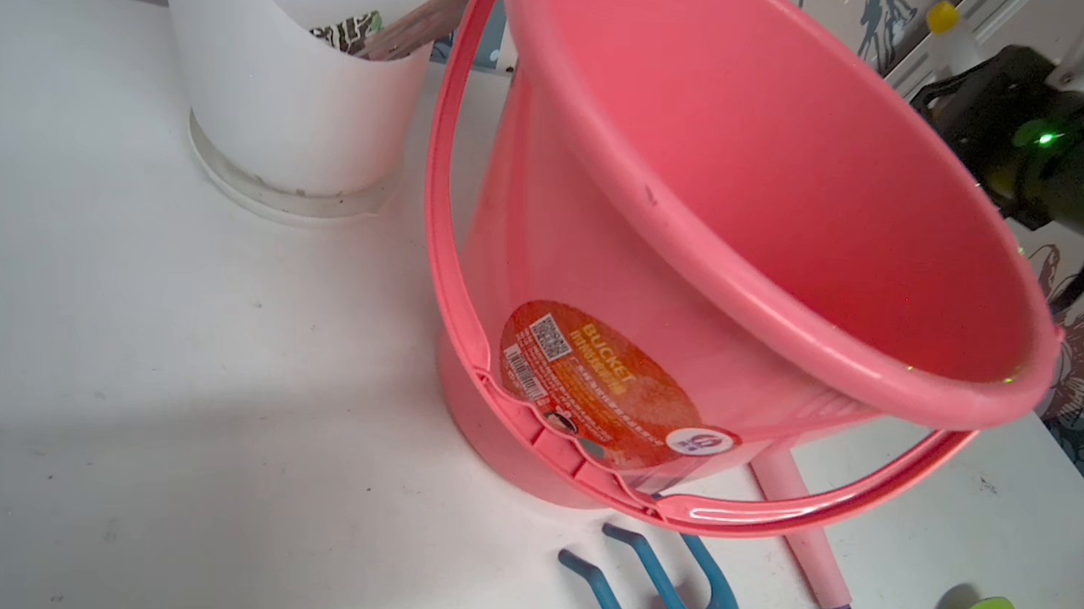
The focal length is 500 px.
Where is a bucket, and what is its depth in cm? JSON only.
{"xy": [738, 272], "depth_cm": 10.6}
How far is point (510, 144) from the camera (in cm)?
16.1
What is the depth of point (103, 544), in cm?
18.5
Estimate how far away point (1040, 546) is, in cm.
42.3
